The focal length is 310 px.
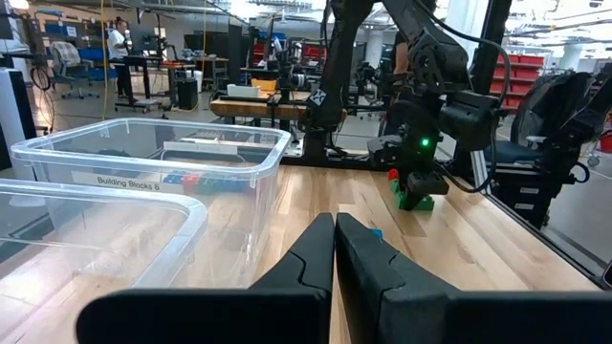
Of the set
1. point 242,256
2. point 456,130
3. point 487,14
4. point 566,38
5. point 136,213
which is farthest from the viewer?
point 566,38

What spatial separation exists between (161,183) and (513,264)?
44.8cm

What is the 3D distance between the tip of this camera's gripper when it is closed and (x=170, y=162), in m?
0.220

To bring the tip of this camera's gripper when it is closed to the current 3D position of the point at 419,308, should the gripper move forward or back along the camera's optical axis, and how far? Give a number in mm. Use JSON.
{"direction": "back", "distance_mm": 63}

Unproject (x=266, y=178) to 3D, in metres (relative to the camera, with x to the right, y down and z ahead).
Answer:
(-0.039, 0.003, 0.287)

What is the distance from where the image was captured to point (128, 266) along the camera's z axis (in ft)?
1.053

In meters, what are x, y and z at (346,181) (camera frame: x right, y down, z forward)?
(0.085, 0.014, 0.687)

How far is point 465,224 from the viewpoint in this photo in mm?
521

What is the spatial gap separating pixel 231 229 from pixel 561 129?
31.35 inches

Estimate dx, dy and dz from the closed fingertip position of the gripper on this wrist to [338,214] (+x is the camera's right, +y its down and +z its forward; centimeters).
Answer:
(0.1, -0.5, 0.2)

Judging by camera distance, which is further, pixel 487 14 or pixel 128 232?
pixel 487 14

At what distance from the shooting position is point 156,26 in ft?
13.795

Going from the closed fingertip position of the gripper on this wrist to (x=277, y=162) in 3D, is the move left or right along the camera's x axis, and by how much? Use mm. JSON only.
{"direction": "left", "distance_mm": 40}

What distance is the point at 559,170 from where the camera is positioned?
738mm

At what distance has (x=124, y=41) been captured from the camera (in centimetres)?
419.6

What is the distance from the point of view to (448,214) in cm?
55.5

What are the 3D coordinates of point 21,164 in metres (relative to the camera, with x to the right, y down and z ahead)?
(-0.271, -0.009, 0.289)

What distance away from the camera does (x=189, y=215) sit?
21.5cm

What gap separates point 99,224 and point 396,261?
0.310 metres

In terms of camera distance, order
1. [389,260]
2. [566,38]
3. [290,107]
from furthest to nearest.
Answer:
[566,38] > [290,107] > [389,260]

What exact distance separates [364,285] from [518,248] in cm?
49.3

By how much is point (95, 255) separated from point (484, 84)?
0.779 meters

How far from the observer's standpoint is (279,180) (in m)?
0.668

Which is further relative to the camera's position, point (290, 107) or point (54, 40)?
point (54, 40)

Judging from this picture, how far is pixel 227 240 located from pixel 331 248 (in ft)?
0.820

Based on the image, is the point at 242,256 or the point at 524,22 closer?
the point at 242,256

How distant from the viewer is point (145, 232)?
285 millimetres
